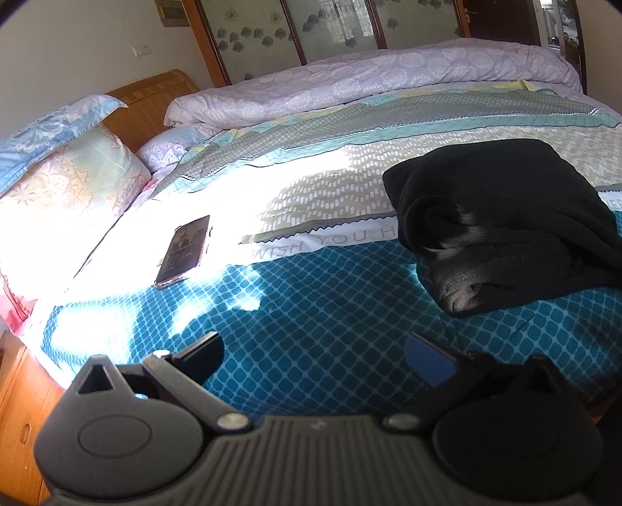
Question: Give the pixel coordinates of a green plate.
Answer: green plate not visible

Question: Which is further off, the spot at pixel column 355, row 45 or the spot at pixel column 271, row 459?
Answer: spot at pixel column 355, row 45

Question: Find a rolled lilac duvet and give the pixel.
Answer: column 369, row 78

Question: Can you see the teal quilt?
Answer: yes

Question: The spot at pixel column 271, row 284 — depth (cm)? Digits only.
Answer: 27.6

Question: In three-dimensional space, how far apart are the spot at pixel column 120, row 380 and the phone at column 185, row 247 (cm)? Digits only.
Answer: 34.8

